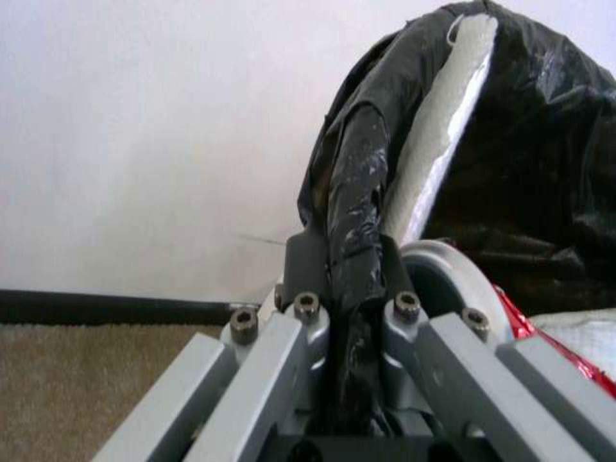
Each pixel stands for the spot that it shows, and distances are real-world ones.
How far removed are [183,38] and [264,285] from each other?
0.35m

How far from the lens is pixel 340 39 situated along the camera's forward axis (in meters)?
0.27

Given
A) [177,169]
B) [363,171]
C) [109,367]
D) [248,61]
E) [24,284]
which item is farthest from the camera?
[109,367]

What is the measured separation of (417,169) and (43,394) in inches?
19.91

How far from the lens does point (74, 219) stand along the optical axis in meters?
0.34

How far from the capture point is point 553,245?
199 millimetres

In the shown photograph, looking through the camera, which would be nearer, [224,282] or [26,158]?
[26,158]

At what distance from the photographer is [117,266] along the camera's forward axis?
40.9 centimetres

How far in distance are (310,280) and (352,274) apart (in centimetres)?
1.4

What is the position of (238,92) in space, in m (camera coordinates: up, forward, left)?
(0.093, 0.283, 0.062)

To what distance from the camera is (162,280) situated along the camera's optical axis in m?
0.45

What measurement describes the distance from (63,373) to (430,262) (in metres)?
0.50

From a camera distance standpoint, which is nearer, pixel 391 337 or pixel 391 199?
pixel 391 337

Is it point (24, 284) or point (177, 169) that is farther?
point (24, 284)

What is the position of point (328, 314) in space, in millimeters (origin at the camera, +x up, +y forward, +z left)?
(-18, 90, -6)

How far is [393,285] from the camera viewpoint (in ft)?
0.30

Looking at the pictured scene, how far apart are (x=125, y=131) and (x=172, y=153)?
0.04m

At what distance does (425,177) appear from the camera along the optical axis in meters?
0.11

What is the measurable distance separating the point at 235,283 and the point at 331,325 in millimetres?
439

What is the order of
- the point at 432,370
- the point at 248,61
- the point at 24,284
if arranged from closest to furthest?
1. the point at 432,370
2. the point at 248,61
3. the point at 24,284

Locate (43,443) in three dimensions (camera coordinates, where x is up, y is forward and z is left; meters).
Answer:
(-0.196, 0.379, 0.322)

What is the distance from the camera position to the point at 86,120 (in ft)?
0.87

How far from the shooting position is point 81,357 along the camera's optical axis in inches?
17.17
